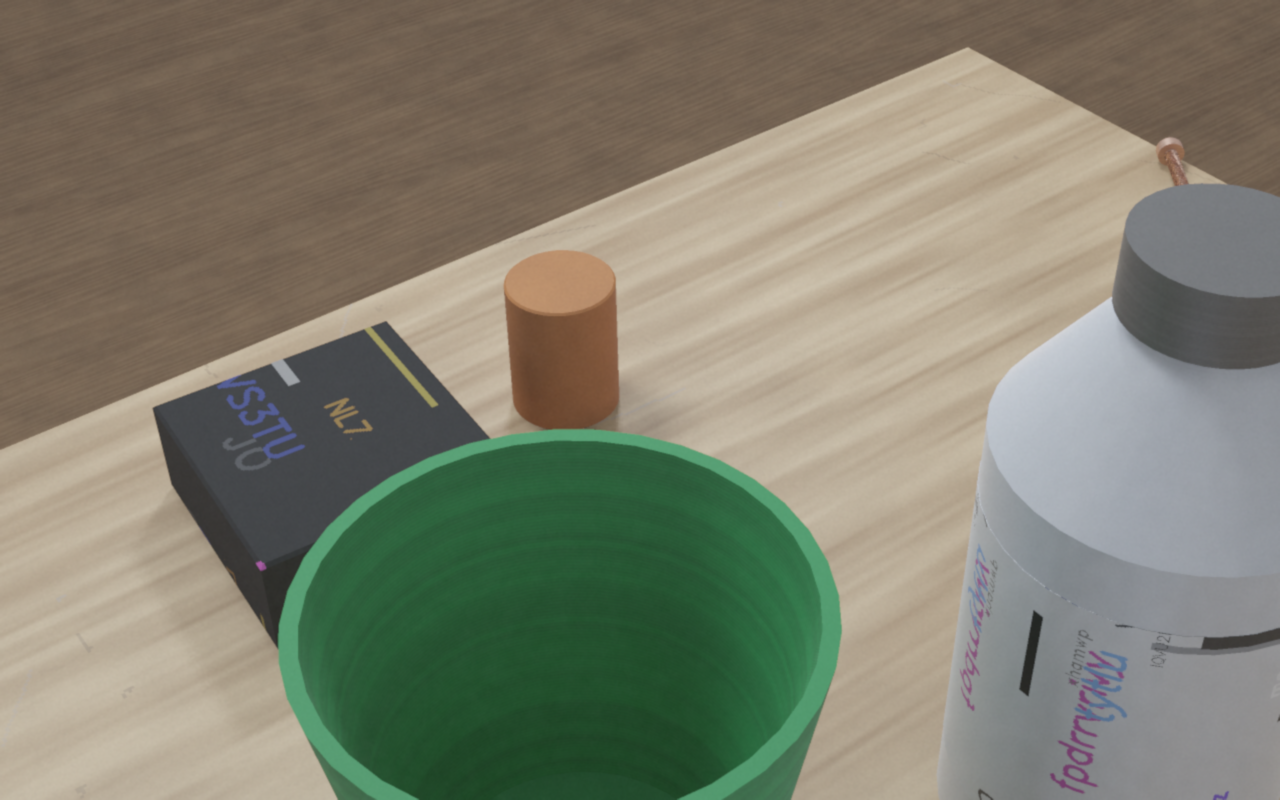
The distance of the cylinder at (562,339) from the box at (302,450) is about 6.6 centimetres.
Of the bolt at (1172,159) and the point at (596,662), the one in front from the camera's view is the point at (596,662).
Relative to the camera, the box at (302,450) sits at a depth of 38.6 centimetres.
